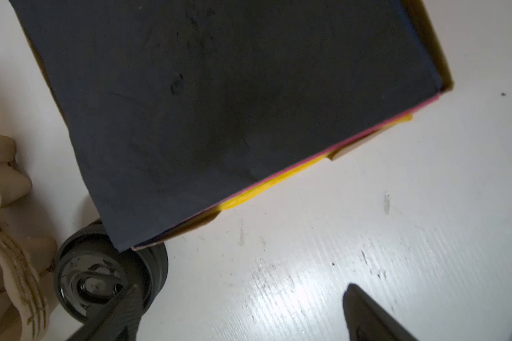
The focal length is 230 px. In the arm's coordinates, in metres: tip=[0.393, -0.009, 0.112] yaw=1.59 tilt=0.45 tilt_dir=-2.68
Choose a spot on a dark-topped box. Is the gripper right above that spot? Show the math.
Dark-topped box: at (226, 94)
Going straight down, the gripper lands at: (263, 224)
Gap right in the picture: about -0.015 m
Gap up in the picture: about 0.088 m
Picture right, in the arm's axes = (cos(yaw), sin(yaw)) = (cos(1.59), sin(1.59)) = (-0.019, 1.000)
Picture up, in the arm's axes = (-sin(yaw), cos(yaw)) = (-1.000, -0.019)
Move = gap right * picture right + gap up * picture up = -0.015 * (-0.019, 1.000) + 0.088 * (-1.000, -0.019) = (-0.088, -0.017) m
Target = tip + move = (0.393, -0.009) + (-0.088, -0.017) = (0.305, -0.026) m
Distance to move = sqrt((-0.088)^2 + (-0.017)^2) = 0.090 m
Lined up (within 0.02 m)? 0.090 >= 0.02, so no
